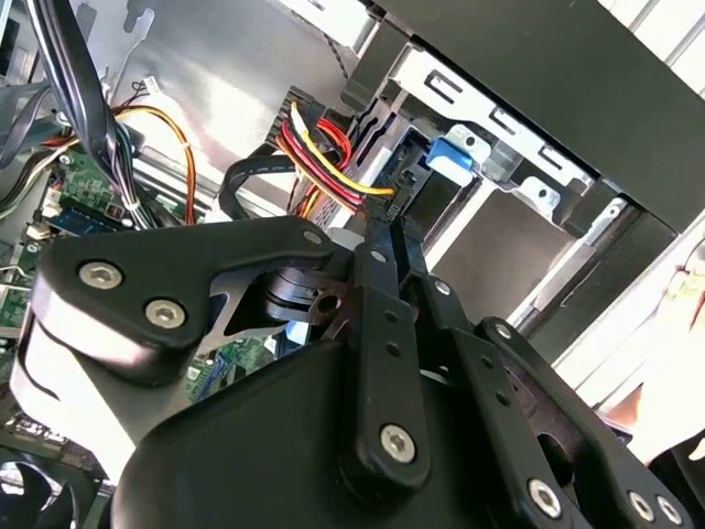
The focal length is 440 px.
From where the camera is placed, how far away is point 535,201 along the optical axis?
0.16m

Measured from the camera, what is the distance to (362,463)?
6.0cm

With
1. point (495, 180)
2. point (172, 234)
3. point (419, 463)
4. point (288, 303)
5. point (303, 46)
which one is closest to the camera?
point (419, 463)

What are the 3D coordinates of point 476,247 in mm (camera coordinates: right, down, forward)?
(76, -9, 264)

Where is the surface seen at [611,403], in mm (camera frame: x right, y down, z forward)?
(267, 145, 443)

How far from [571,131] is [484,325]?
0.234ft

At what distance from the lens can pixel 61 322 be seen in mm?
67

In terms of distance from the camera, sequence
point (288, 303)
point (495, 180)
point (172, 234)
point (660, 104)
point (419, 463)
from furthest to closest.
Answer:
point (495, 180)
point (660, 104)
point (288, 303)
point (172, 234)
point (419, 463)

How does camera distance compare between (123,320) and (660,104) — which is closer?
(123,320)

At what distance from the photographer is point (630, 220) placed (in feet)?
0.51

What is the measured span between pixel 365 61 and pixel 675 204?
0.12 m

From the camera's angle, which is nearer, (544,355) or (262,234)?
(262,234)

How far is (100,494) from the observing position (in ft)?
1.14

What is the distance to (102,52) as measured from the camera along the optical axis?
0.22 meters

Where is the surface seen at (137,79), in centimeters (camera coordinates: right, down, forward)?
(-13.6, -11.6, 27.5)

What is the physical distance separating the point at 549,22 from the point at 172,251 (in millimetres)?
119

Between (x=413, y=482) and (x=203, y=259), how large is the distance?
5.5 centimetres

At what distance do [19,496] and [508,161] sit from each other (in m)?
0.38

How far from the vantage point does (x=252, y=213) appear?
319 millimetres

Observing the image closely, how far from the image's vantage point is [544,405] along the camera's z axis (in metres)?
0.10

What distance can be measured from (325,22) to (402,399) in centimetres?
10.5

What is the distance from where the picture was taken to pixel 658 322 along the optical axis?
394 mm

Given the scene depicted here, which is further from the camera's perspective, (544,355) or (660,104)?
(544,355)
